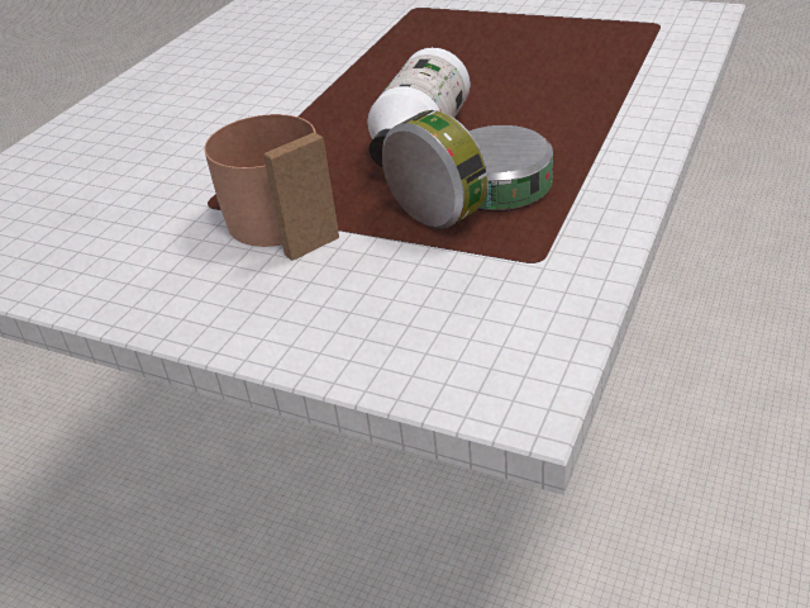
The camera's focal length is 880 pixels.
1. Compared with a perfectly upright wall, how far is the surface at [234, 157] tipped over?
1 degree
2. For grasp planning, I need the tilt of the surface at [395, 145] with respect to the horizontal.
90 degrees
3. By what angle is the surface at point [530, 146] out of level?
0 degrees
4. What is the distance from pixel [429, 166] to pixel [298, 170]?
0.095 metres
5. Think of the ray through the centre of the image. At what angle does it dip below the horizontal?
38 degrees
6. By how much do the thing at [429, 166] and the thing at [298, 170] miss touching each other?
0.050 metres
